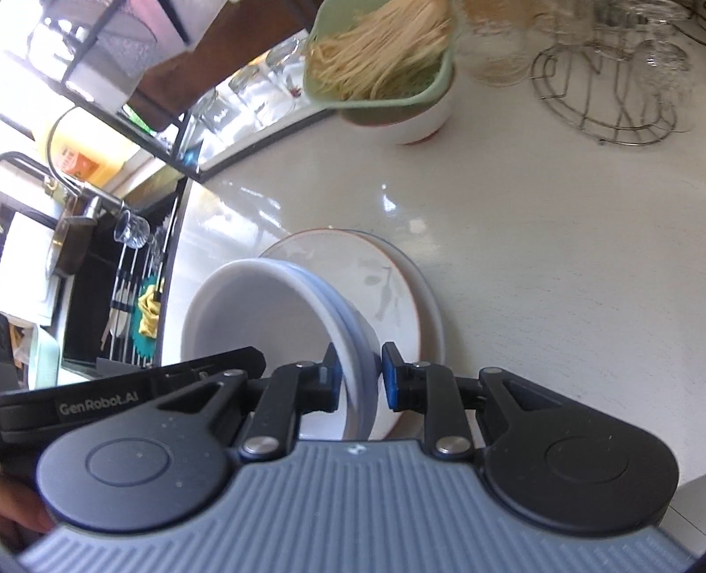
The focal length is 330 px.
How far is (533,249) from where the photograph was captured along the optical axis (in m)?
0.222

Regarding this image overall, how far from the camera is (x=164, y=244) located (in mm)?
485

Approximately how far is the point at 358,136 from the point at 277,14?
0.622ft

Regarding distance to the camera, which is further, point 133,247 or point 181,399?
point 133,247

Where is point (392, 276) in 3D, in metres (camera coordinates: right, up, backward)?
(0.022, -0.002, -0.211)

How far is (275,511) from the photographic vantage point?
0.129 ft

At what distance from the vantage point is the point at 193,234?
0.424m

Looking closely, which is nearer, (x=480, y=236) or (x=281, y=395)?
(x=281, y=395)

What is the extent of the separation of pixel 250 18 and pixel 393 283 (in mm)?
357

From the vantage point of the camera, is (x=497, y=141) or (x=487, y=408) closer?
(x=487, y=408)

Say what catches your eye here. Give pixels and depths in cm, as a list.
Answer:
- sink (102, 287): 80.4 cm

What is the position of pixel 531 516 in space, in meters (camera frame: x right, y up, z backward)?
(0.027, -0.039, -0.035)

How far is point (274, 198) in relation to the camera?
0.365m

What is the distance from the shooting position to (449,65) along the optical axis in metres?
0.189

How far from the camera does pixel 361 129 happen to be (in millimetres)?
258

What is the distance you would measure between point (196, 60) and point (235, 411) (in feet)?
1.491

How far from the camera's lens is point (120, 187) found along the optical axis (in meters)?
0.684

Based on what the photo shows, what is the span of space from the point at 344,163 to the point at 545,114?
0.214 meters
